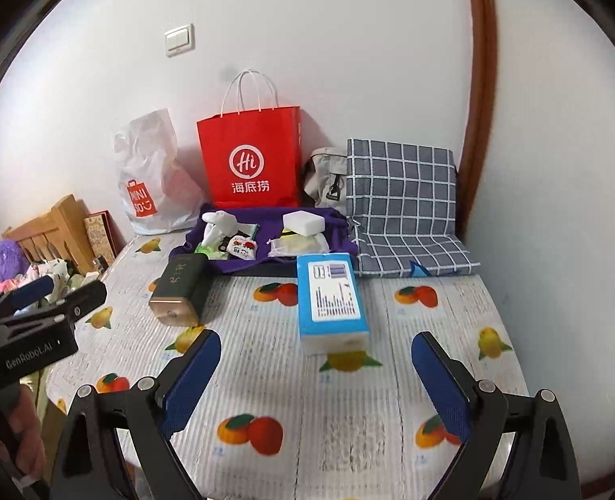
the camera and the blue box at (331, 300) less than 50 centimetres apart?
yes
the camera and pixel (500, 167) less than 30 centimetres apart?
no
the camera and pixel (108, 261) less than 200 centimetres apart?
yes
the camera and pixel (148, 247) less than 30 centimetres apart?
no
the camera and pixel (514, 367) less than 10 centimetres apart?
no
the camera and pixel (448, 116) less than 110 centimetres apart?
yes
